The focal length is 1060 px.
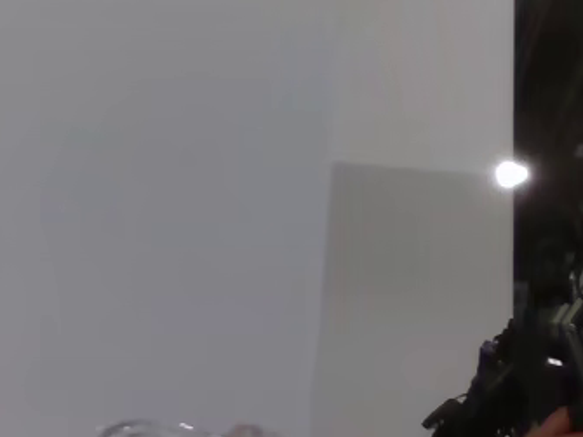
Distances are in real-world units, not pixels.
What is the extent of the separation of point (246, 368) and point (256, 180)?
19.3 centimetres

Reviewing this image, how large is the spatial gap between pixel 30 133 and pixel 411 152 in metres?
1.444

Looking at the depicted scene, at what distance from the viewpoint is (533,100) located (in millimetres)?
5312

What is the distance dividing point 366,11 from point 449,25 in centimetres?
20.2

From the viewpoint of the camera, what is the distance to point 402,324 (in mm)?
2159

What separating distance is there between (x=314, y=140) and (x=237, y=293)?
0.609 ft

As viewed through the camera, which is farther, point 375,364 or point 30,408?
point 375,364

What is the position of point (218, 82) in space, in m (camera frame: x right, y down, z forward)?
(-0.074, -0.138, 1.072)

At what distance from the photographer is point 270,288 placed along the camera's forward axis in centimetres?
95.7

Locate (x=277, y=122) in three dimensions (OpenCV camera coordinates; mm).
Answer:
(-14, -95, 1052)

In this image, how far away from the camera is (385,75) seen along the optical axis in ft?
8.108

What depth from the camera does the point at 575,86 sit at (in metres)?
5.098

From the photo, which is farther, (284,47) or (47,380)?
(284,47)

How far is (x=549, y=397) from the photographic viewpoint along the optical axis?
92.6cm

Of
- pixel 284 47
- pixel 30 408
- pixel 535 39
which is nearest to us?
pixel 30 408

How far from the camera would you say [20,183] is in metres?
0.992

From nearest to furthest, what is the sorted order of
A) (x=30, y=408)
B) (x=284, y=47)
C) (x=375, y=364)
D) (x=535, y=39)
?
(x=30, y=408), (x=284, y=47), (x=375, y=364), (x=535, y=39)

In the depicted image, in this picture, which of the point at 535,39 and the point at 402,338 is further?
the point at 535,39

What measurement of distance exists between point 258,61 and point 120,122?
159 mm

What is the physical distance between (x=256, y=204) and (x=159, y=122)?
13.4cm

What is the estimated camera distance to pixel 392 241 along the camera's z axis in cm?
225.9

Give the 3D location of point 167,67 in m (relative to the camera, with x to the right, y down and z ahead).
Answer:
(-0.127, -0.155, 1.079)

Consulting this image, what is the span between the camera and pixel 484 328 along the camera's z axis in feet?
7.019
